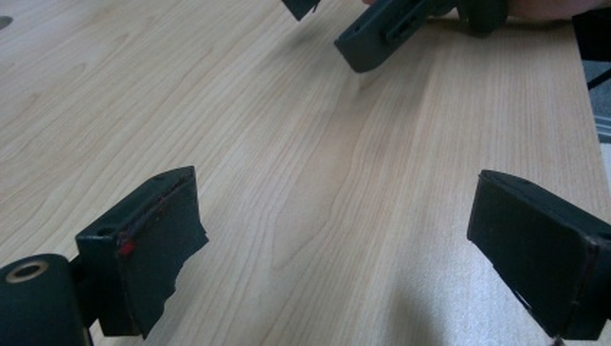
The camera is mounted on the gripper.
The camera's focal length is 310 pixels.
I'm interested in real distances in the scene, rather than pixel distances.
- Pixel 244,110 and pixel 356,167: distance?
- Approx. 83 millimetres
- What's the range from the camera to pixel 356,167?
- Approx. 160 millimetres
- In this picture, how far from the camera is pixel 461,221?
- Approx. 137 millimetres
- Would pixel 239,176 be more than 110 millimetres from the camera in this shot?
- Yes
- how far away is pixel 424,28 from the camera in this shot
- Approx. 248 millimetres
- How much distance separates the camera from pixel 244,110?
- Approx. 197 millimetres
